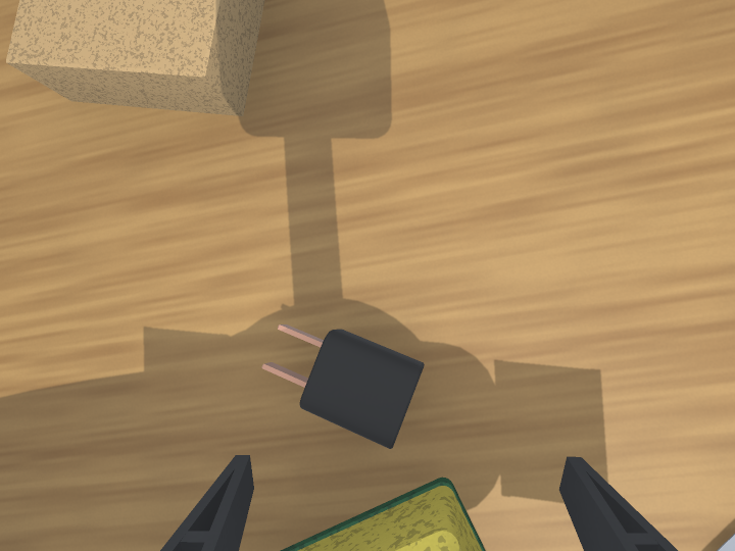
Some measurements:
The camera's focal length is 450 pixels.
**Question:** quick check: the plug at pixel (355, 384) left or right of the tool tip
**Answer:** left

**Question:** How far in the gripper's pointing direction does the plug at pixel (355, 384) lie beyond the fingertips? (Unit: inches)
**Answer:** 0.8 in

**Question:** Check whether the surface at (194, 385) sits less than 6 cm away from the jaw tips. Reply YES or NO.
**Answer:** NO

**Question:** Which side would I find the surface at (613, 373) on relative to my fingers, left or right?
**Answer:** right

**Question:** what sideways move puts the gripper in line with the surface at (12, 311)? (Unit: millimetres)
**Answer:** left 142 mm

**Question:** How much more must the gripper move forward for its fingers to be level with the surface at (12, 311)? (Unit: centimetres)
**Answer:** 6.7 cm

